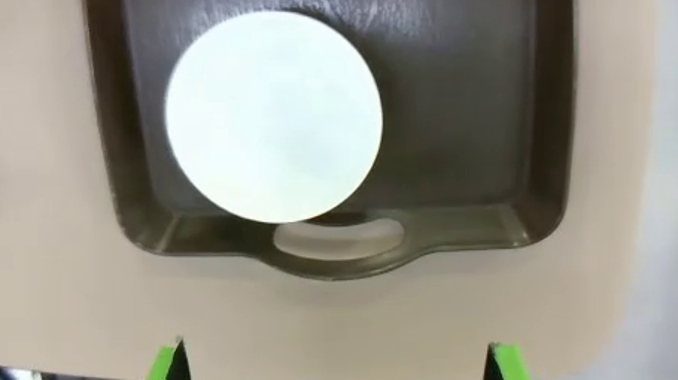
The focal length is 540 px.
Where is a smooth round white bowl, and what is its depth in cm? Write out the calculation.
Pixel: (271, 100)
Edges: (164, 117), (382, 117)
Span in the image = 382 - 164 = 218 px
Actual span ≈ 11.4 cm
Depth = focal length × actual span / span in the image = 540 × 11.4 / 218 = 28.2 cm
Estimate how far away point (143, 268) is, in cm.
38.0
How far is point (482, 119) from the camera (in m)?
0.32
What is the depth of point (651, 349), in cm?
145.4
